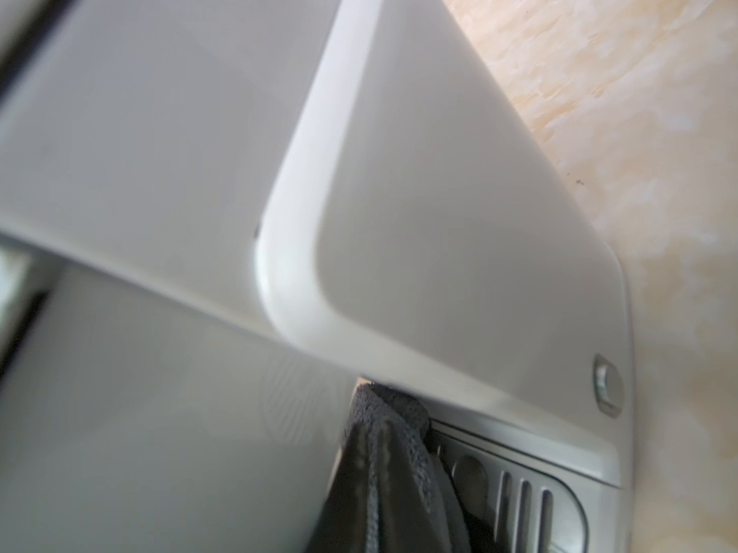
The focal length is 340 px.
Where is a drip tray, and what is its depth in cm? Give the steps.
Position in the image: (530, 509)
Endpoints: (481, 518), (539, 472)
Apparent size = √((539 − 481)² + (518 − 472)²) = 74 px
Actual size ≈ 3.4 cm
Distance from the camera = focal length × actual size ÷ apparent size = 340 × 3.4 ÷ 74 = 15.6 cm
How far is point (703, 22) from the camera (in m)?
0.20
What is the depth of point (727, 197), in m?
0.17
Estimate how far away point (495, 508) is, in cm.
15.4
